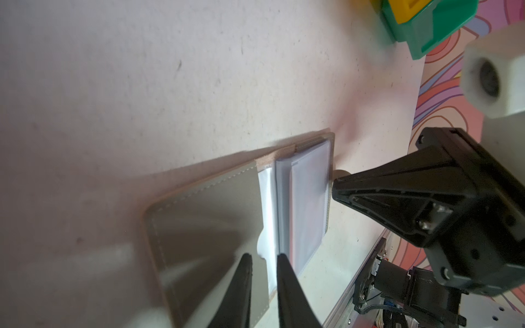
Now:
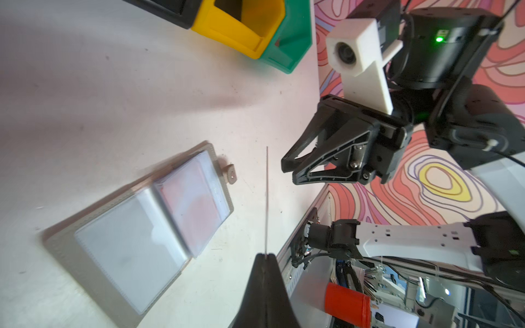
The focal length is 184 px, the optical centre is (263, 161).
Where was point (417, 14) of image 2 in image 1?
out of view
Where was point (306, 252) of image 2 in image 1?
[369, 295]
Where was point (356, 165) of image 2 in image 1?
moved
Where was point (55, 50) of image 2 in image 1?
out of view
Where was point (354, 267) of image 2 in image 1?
[407, 317]
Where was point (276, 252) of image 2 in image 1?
[342, 290]
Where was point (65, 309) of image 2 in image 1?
out of view
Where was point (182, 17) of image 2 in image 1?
out of view
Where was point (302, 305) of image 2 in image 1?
out of view
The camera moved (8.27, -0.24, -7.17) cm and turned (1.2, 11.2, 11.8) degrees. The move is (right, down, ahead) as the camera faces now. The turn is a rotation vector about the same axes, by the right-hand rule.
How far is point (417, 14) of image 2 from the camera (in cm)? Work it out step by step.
In image 1: out of view, so can't triangulate
Depth by eye ≈ 17.5 cm
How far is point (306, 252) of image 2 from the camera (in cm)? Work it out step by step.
In image 1: (369, 295)
Lens distortion: small, but non-square pixels can throw off triangulation
Depth by eye ≈ 50.5 cm
